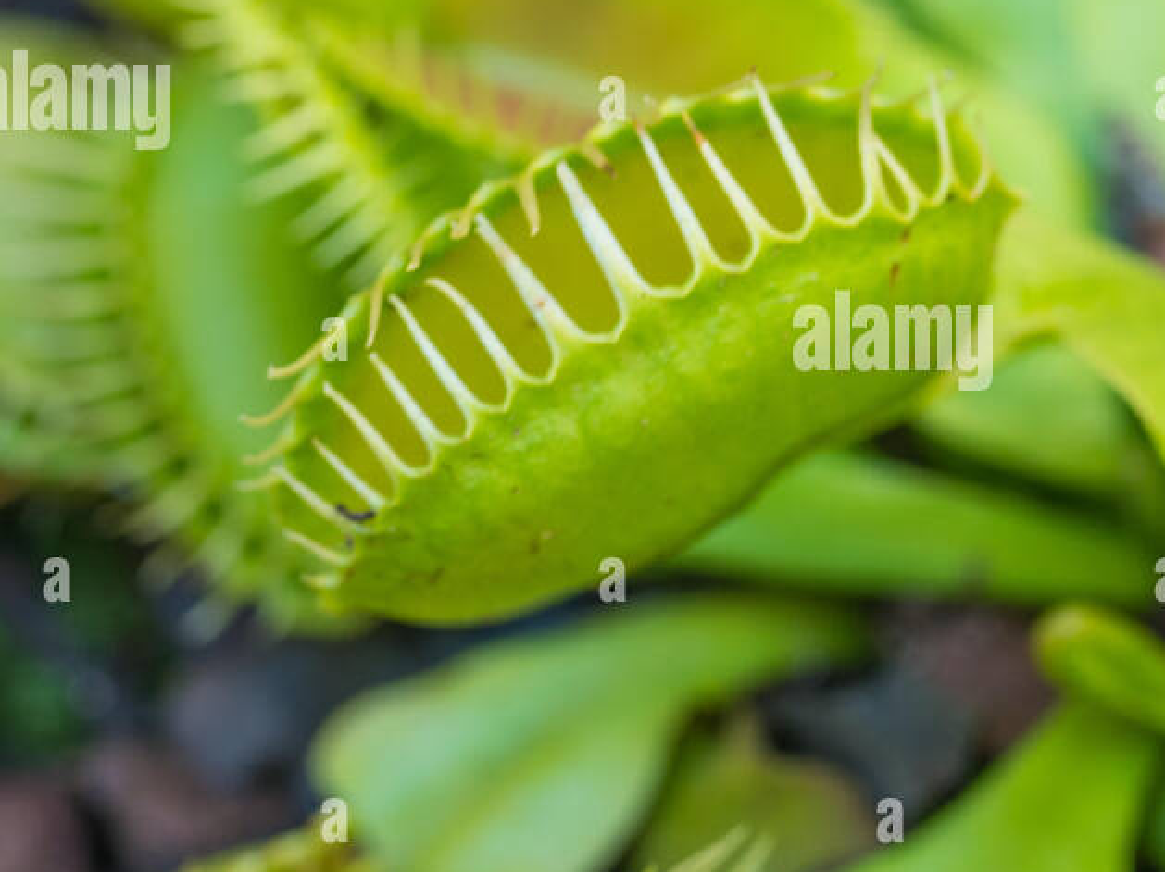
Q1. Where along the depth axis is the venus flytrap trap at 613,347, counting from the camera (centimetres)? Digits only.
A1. 9

